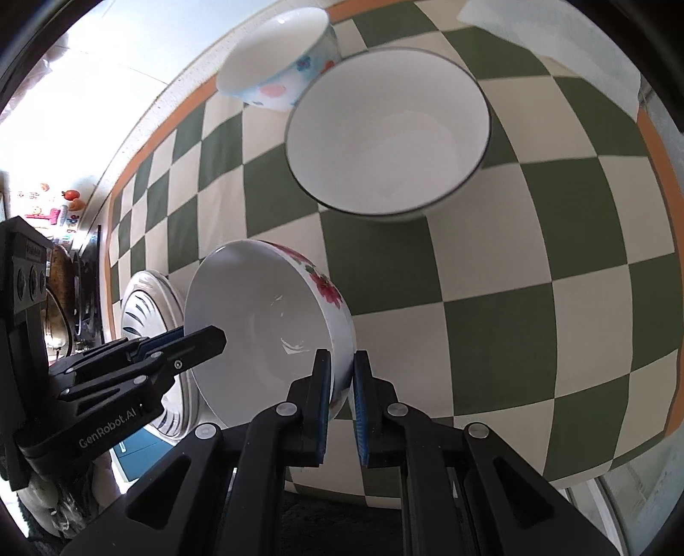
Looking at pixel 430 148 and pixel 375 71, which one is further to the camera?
pixel 430 148

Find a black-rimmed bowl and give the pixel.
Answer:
(387, 128)

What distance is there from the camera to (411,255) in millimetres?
165

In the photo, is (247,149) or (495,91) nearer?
(495,91)

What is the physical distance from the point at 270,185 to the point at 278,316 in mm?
119

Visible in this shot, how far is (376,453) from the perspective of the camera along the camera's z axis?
0.205 feet

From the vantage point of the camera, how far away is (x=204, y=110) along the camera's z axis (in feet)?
0.866

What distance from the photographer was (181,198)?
271mm

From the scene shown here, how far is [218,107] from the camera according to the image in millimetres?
250

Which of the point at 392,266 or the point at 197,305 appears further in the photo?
the point at 392,266

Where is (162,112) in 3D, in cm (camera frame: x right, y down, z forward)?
(-30.8, -30.8, 29.8)

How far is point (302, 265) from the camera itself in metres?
0.110

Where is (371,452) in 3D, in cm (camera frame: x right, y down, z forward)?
(0.8, 4.4, 6.2)

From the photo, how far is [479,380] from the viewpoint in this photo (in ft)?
0.481

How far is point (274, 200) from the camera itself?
209 millimetres

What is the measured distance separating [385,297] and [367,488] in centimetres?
16.2

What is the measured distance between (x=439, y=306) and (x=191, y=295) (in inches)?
6.11

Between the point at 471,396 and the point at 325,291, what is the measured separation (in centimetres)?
12.3
